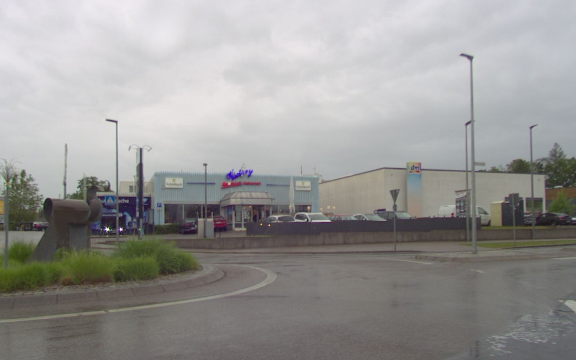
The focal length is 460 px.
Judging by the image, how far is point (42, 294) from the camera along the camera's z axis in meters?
8.95

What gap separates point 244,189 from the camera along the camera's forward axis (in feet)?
162

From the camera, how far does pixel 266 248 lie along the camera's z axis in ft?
85.7

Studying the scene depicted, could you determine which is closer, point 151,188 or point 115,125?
point 115,125

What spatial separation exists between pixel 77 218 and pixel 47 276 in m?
4.46

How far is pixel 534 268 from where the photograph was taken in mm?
13360

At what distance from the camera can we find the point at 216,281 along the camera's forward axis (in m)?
11.3

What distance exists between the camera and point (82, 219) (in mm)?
13329

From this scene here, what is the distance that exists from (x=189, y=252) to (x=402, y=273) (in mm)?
6003

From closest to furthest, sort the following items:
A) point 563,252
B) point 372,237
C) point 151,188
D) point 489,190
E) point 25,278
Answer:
point 25,278 → point 563,252 → point 372,237 → point 151,188 → point 489,190

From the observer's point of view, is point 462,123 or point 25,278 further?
point 462,123

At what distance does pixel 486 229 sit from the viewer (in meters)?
34.1

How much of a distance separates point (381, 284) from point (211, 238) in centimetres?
1839

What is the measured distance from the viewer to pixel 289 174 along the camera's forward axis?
5159cm

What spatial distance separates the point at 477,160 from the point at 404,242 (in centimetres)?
963

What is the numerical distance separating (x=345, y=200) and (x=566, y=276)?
47.0 meters

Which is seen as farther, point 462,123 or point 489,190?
point 489,190

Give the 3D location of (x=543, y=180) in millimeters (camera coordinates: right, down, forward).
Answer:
(31107, 172, 59174)

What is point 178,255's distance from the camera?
12.7 meters

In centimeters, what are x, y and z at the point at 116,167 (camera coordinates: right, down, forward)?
(-1145, -86, 2989)

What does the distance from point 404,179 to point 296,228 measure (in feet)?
84.3

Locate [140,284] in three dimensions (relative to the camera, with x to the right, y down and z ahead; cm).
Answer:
(-325, 223, 976)

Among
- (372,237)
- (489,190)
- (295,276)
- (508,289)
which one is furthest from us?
(489,190)
